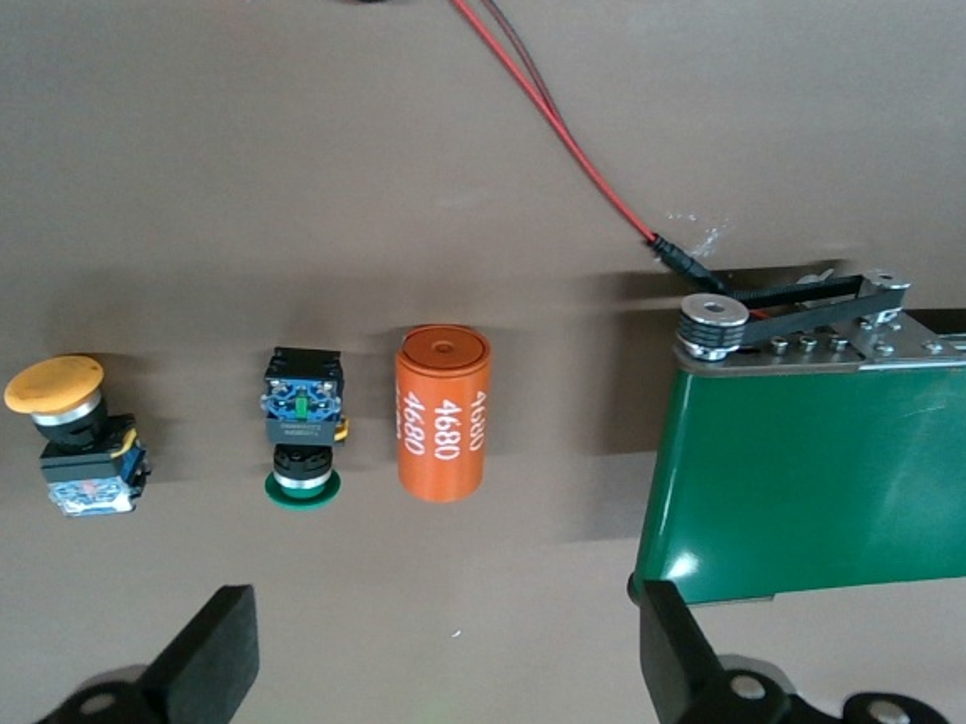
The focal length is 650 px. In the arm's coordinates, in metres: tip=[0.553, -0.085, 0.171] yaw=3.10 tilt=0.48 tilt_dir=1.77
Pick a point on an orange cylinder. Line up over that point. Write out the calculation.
Orange cylinder: pixel (442, 360)
Where the gripper would land: (425, 286)
Error right in the image ≈ 0.005 m
Error up in the image ≈ -0.022 m
Image right, in the arm's axes = (cos(yaw), sin(yaw)) = (cos(3.10), sin(3.10)) = (-0.999, 0.042)
Image up, in the arm's axes = (-sin(yaw), cos(yaw)) = (-0.042, -0.999)
Move = error right × image right + error up × image up = 0.005 × (-0.999, 0.042) + (-0.022) × (-0.042, -0.999) = (-0.004, 0.022) m
New position = tip + move = (0.553, -0.085) + (-0.004, 0.022) = (0.549, -0.063) m
Distance to move = √((-0.004)² + 0.022²) = 0.022 m
Lined up already (within 0.02 m)? 0.022 ≥ 0.02, so no
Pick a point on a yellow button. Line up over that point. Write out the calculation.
Yellow button: pixel (54, 385)
Where the gripper would land: (425, 286)
Error right in the image ≈ -0.170 m
Error up in the image ≈ -0.024 m
Image right, in the arm's axes = (cos(yaw), sin(yaw)) = (cos(3.10), sin(3.10)) = (-0.999, 0.042)
Image up, in the arm's axes = (-sin(yaw), cos(yaw)) = (-0.042, -0.999)
Move = error right × image right + error up × image up = -0.170 × (-0.999, 0.042) + (-0.024) × (-0.042, -0.999) = (0.171, 0.017) m
New position = tip + move = (0.553, -0.085) + (0.171, 0.017) = (0.724, -0.068) m
Distance to move = √(0.171² + 0.017²) = 0.172 m
Lined up already (within 0.02 m)? 0.172 ≥ 0.02, so no
